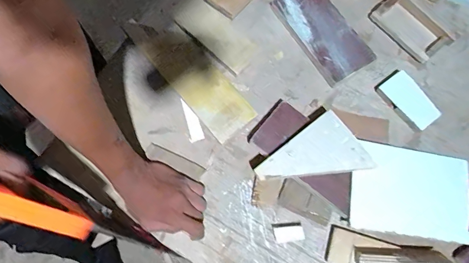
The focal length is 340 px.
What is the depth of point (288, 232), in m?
0.501
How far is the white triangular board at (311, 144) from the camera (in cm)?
50.0
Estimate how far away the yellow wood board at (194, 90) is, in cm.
58.3
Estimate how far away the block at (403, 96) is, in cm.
55.4
